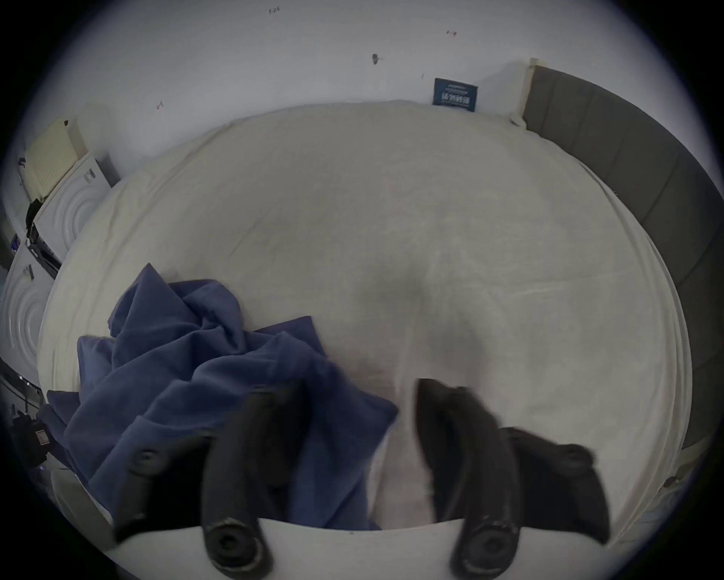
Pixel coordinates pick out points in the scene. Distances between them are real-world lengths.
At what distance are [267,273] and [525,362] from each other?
0.681 ft

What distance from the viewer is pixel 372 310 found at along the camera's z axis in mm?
144

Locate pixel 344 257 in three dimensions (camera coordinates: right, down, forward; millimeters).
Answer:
(-14, -26, 167)

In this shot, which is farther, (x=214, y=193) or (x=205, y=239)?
(x=214, y=193)

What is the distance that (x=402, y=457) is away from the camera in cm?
9.8

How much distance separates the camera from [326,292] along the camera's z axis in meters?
0.152

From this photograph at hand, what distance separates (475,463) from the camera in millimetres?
45

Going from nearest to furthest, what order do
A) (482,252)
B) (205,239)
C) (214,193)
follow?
(482,252), (205,239), (214,193)

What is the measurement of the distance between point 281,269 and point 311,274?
26 mm

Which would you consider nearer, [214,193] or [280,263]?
[280,263]

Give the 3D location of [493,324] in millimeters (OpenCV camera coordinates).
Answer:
(93, 24, 133)

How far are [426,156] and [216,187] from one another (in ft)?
1.016

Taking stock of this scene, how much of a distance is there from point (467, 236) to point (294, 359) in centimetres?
17.0

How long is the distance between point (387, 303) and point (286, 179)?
0.681 ft

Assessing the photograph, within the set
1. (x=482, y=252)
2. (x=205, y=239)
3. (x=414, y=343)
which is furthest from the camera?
(x=205, y=239)

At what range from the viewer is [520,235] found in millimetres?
173

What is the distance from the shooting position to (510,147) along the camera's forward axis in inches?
11.83

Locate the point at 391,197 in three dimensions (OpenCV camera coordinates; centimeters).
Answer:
(3.0, -9.4, 20.4)

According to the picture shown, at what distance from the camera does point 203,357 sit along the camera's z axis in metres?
0.120

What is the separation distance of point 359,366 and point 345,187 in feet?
0.606

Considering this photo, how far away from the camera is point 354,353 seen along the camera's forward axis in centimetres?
13.0

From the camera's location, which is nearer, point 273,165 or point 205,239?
point 205,239

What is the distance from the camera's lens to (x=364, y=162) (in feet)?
0.816
